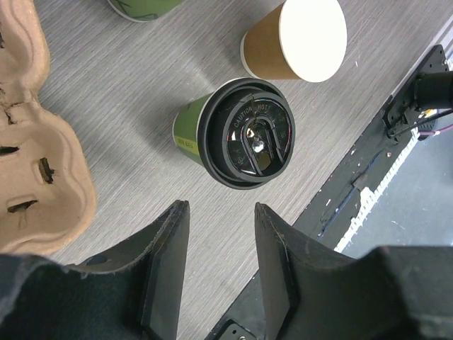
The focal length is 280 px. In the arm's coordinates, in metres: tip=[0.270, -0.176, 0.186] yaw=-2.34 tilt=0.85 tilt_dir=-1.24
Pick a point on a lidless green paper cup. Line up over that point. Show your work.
Lidless green paper cup: at (139, 10)
Going straight down, the gripper lands at: (148, 168)
Offset right in the picture: about -0.015 m
Offset up in the picture: about 0.140 m
Picture right, in the arm's axes = (cos(yaw), sin(yaw)) = (cos(-2.34), sin(-2.34)) = (-0.696, -0.718)
Picture up, in the arm's axes = (-sin(yaw), cos(yaw)) = (0.718, -0.696)
Move = offset right * picture right + offset up * picture up = -0.015 * (-0.696, -0.718) + 0.140 * (0.718, -0.696) = (0.111, -0.087) m
New position = tip + move = (0.270, -0.176) + (0.111, -0.087) = (0.381, -0.263) m
Length of the move = sqrt(0.111^2 + (-0.087)^2) = 0.141 m
Already lined up (within 0.02 m)? 0.141 >= 0.02, so no
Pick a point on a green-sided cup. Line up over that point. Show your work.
Green-sided cup: at (236, 130)
Going straight down, the gripper lands at: (148, 168)
Offset right in the picture: about 0.037 m
Offset up in the picture: about 0.040 m
Picture right, in the arm's axes = (cos(yaw), sin(yaw)) = (cos(-2.34), sin(-2.34)) = (-0.696, -0.718)
Picture up, in the arm's axes = (-sin(yaw), cos(yaw)) = (0.718, -0.696)
Move = offset right * picture right + offset up * picture up = 0.037 * (-0.696, -0.718) + 0.040 * (0.718, -0.696) = (0.003, -0.054) m
New position = tip + move = (0.270, -0.176) + (0.003, -0.054) = (0.273, -0.230) m
Length of the move = sqrt(0.003^2 + (-0.054)^2) = 0.054 m
Already lined up (within 0.02 m)? 0.054 >= 0.02, so no
